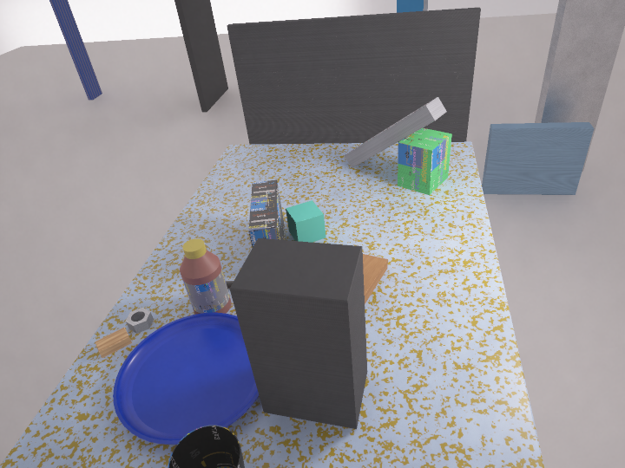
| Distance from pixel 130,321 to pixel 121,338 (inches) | 1.1 inches |
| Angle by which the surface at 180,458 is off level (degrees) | 86 degrees |
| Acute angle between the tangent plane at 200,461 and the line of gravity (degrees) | 7 degrees |
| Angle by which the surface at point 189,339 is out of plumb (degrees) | 90 degrees |
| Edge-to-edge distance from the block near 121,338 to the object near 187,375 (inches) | 1.1 inches |
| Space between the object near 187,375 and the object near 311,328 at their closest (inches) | 0.2 inches |
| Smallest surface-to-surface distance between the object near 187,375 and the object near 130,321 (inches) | 1.1 inches |
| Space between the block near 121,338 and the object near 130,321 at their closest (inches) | 0.3 inches |
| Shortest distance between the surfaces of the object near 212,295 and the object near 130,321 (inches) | 2.4 inches |
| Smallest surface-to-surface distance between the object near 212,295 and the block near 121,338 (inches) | 3.7 inches |
